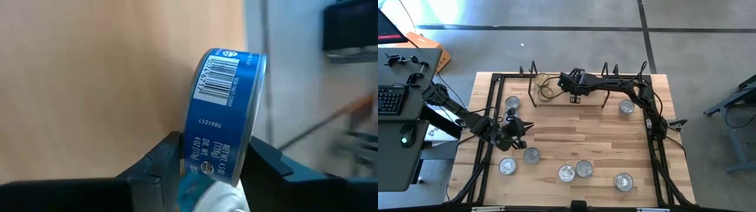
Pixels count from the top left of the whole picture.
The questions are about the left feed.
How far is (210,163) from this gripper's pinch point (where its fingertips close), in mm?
22

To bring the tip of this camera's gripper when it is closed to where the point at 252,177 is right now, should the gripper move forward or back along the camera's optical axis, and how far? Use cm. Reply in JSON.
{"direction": "back", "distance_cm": 2.9}

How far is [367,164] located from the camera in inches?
104.97

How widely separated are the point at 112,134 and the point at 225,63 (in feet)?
0.288

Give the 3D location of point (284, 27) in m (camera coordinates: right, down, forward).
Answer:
(0.851, -0.739, 1.768)

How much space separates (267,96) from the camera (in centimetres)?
175.3

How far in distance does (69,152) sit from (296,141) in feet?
8.097

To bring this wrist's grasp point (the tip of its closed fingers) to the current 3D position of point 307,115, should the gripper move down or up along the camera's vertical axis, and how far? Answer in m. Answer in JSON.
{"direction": "down", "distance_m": 0.081}

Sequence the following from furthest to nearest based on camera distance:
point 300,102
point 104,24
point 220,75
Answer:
point 300,102 → point 104,24 → point 220,75

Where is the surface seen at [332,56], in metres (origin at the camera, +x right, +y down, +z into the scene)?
(1.716, -0.617, 2.337)

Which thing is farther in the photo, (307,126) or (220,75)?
(307,126)

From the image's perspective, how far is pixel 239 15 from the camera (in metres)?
0.178

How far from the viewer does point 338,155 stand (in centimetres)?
298.7

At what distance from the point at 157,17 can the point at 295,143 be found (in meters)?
2.426

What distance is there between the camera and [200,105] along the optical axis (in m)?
0.085

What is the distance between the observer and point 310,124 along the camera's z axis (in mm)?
2343

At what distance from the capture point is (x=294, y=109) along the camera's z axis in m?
2.081

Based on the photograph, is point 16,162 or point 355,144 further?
point 355,144

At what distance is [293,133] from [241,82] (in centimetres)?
234.7

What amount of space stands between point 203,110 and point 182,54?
0.259 feet

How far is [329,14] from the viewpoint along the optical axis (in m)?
2.091

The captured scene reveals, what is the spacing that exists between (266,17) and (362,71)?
2606 mm

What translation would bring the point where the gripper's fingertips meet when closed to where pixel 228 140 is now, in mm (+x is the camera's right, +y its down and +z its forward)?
(5, -4, -27)

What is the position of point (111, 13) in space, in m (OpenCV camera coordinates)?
(-0.051, -0.058, 0.118)

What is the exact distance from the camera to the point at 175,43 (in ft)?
0.476

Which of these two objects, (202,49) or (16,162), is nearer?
(16,162)

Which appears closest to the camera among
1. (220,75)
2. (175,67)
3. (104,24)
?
(220,75)
